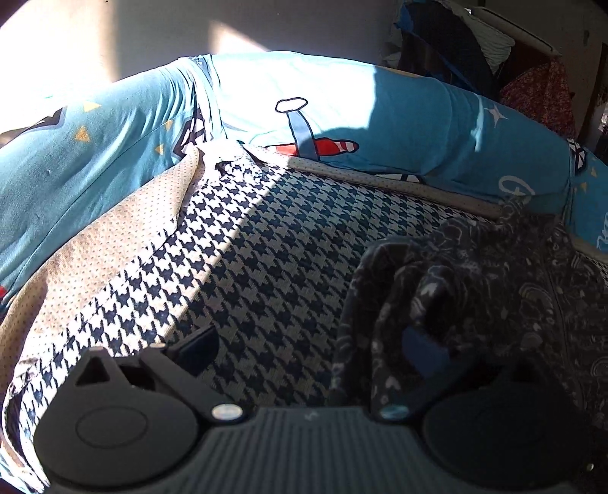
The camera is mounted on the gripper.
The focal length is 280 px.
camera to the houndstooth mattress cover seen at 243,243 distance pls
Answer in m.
0.288 meters
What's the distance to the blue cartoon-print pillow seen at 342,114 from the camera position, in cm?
39.4 centimeters
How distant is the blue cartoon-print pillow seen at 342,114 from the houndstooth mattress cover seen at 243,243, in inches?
10.4 inches
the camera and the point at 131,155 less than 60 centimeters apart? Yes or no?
Yes
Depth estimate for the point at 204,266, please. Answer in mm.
262 millimeters
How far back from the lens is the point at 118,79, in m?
0.370 meters
